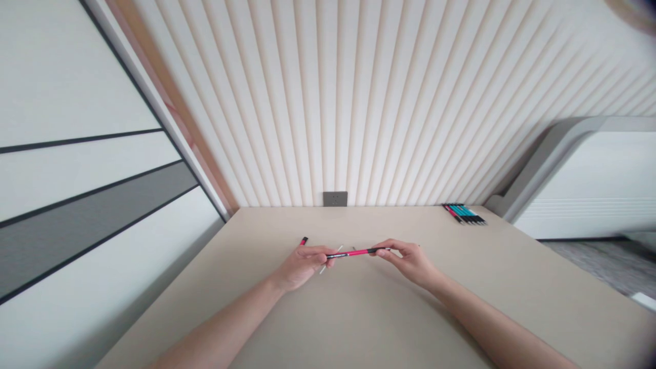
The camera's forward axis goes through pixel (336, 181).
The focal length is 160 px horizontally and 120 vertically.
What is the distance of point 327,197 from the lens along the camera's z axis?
1.906 feet

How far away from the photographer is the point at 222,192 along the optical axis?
548 mm

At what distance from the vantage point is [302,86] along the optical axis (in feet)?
3.008

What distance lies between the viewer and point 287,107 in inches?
38.40

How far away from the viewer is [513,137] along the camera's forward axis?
0.478 m

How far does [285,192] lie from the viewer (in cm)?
137.8

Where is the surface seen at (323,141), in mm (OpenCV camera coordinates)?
(-37, -147, 452)

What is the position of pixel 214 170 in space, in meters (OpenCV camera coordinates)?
(-0.374, -0.045, 0.497)

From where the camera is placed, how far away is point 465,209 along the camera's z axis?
60.6cm

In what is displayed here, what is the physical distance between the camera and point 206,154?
46.3 centimetres

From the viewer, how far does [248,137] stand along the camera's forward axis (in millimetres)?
1100

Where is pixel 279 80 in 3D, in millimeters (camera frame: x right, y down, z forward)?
(-317, -744, 897)
